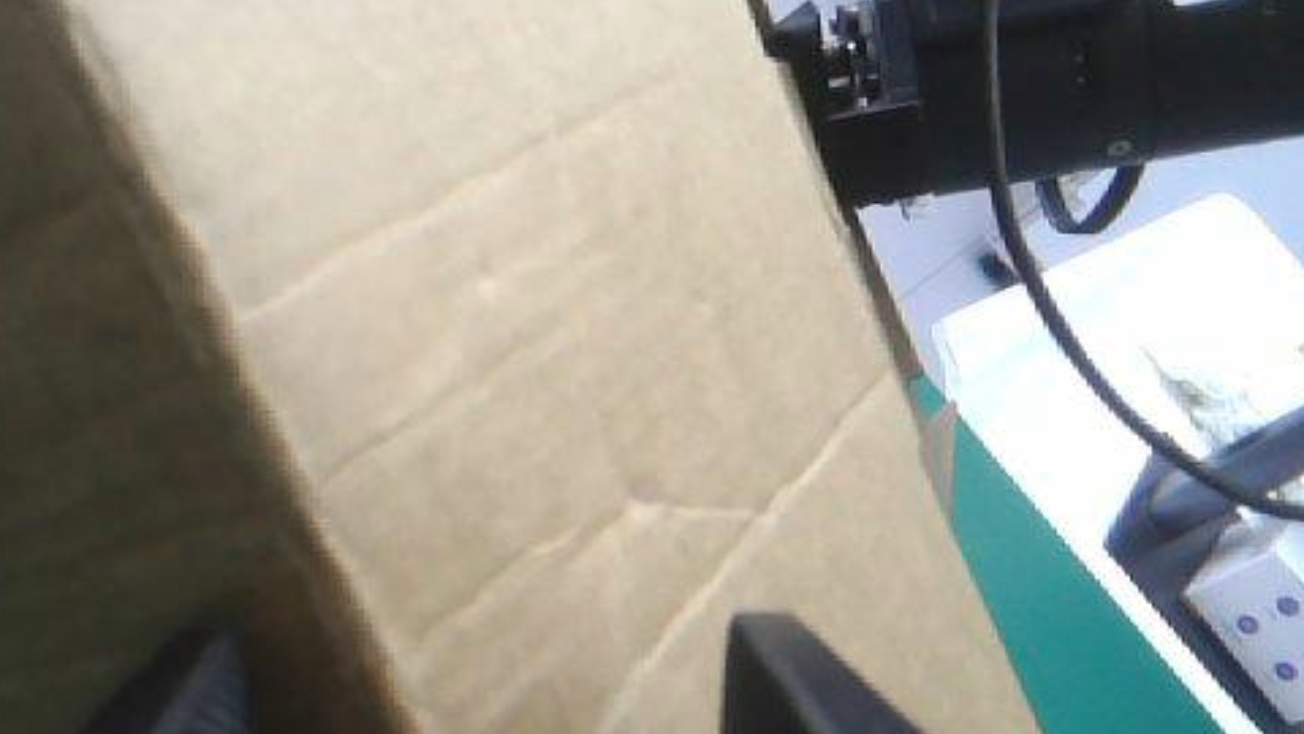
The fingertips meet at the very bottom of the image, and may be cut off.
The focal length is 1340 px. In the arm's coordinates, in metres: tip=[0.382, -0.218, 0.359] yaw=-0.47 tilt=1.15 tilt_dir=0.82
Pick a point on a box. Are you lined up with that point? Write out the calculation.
Box: pixel (256, 205)
Spot straight below the gripper: (490, 715)
Offset right in the picture: about -0.034 m
Offset up in the picture: about 0.030 m
Picture right, in the arm's axes = (cos(yaw), sin(yaw)) = (cos(-0.47), sin(-0.47)) = (0.892, -0.453)
Picture up, in the arm's axes = (-sin(yaw), cos(yaw)) = (0.453, 0.892)
Move = offset right * picture right + offset up * picture up = -0.034 * (0.892, -0.453) + 0.030 * (0.453, 0.892) = (-0.017, 0.042) m
Goal = tip + move = (0.382, -0.218) + (-0.017, 0.042) = (0.365, -0.176) m
Length of the move = sqrt((-0.017)^2 + 0.042^2) = 0.045 m
Lined up (within 0.02 m)? 0.045 >= 0.02, so no
